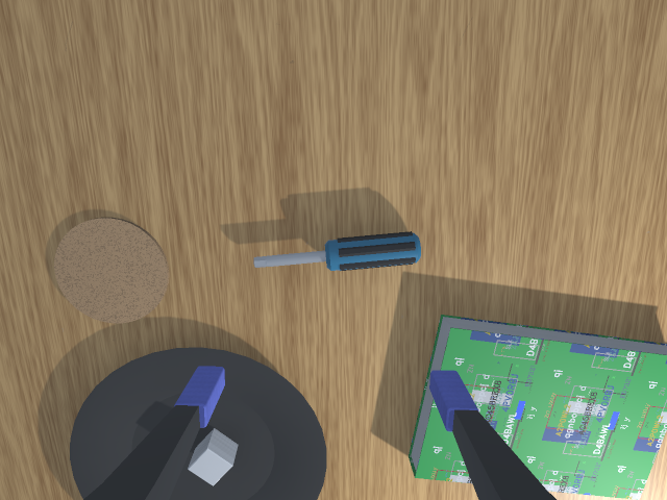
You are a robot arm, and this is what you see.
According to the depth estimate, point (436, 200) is 13.6 in from the camera.
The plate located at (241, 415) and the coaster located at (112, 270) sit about 6.5 in from each other.
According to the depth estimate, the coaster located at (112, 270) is 13.5 in from the camera.
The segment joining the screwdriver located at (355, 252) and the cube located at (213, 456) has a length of 8.3 in.
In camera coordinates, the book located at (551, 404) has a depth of 14.4 in.
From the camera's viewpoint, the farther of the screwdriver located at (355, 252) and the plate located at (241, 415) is the plate.
